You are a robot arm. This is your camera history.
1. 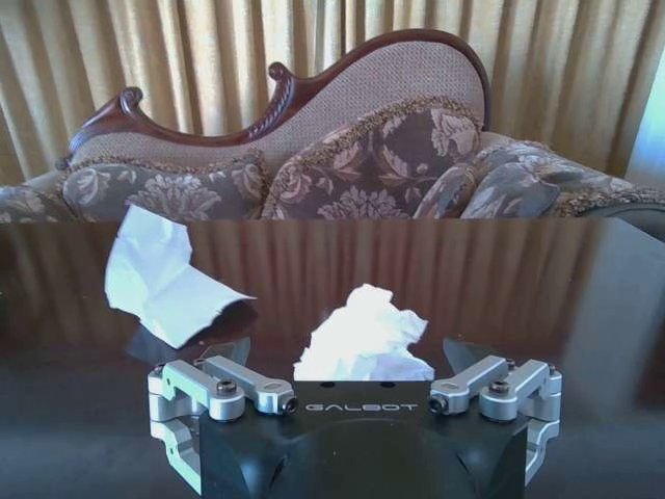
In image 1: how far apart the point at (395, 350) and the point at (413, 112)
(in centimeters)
Approximately 122 centimeters
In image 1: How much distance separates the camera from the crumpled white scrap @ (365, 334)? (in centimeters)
Approximately 23 centimeters
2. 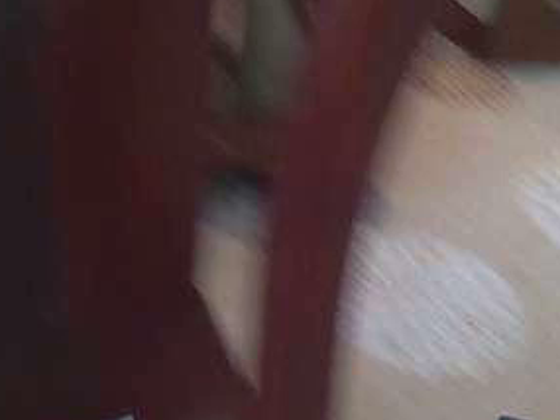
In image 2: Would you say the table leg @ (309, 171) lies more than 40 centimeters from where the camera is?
Yes
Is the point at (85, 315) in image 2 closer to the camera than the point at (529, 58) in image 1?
Yes
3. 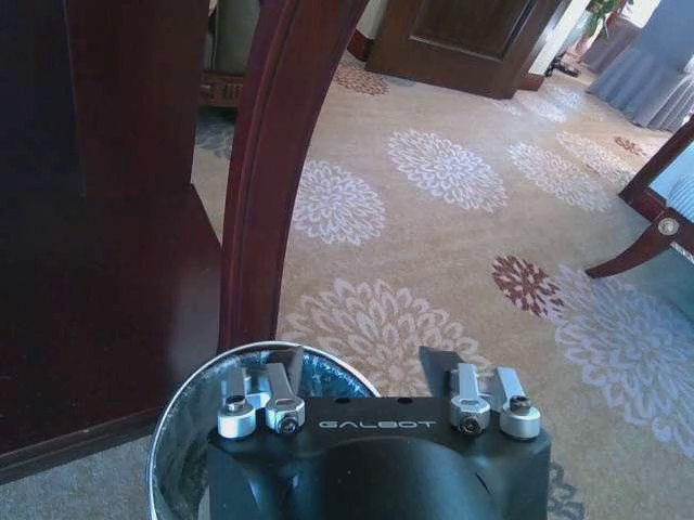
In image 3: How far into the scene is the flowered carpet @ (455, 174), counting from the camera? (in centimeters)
Approximately 139 centimeters
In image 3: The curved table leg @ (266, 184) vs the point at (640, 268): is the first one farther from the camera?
No
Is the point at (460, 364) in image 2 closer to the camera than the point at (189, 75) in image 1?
Yes
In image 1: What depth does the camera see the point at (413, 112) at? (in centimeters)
Approximately 132 centimeters
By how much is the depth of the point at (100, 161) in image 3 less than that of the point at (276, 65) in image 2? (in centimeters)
50 centimeters
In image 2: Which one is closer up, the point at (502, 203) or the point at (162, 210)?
The point at (162, 210)
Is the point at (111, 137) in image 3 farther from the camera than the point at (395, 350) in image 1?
Yes
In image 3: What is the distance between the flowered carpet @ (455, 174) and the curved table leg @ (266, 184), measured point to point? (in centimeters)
Approximately 108 centimeters
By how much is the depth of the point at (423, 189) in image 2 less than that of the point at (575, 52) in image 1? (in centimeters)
56 centimeters
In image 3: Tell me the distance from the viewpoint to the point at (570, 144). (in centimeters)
Approximately 199 centimeters
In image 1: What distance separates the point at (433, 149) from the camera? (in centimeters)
Approximately 132 centimeters
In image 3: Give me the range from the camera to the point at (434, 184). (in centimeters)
Approximately 131 centimeters
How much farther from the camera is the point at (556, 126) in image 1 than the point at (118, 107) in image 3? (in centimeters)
147 centimeters
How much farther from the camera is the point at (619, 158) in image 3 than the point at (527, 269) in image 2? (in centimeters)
82 centimeters
